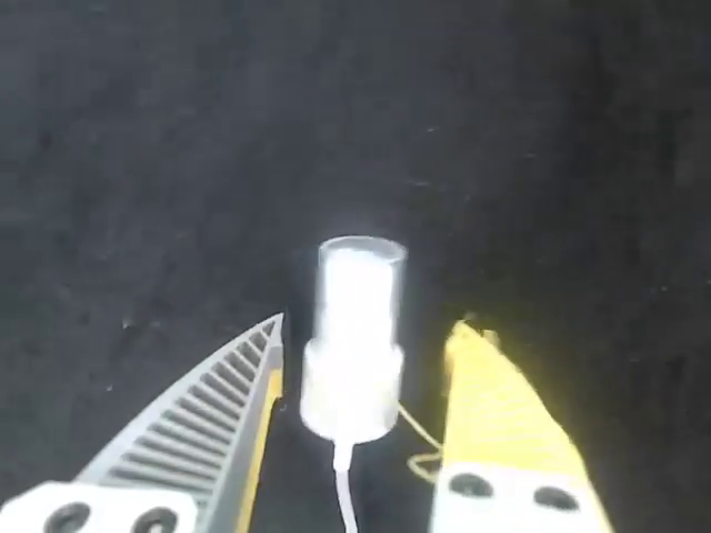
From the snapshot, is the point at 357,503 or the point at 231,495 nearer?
the point at 231,495

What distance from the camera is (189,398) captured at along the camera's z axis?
0.098 m

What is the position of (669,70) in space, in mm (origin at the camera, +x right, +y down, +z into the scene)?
(66, -38, 101)

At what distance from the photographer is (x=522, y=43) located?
9.9 centimetres

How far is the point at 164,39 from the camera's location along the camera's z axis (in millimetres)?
99

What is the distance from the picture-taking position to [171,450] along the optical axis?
8.7cm

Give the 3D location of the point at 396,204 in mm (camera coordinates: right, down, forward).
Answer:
(12, -12, 111)

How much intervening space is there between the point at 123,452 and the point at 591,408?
11.2 centimetres

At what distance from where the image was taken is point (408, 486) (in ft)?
0.467

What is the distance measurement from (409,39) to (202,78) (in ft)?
0.137

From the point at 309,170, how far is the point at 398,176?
0.019 m

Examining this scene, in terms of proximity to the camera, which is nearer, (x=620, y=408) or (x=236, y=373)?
(x=236, y=373)

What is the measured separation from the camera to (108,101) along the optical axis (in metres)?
0.103

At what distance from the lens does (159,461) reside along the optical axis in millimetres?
84

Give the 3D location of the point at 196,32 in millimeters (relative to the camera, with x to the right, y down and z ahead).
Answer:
(-28, -44, 98)

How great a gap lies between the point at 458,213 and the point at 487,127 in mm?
19

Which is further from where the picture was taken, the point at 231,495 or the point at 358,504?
the point at 358,504

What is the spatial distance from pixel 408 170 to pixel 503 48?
0.098 feet

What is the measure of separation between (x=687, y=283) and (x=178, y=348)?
0.123 meters

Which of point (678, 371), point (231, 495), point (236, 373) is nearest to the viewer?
point (231, 495)

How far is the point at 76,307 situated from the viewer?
121mm

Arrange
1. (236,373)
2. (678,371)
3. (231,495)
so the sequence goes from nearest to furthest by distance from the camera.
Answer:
(231,495)
(236,373)
(678,371)

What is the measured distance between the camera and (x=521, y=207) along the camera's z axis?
0.112 m
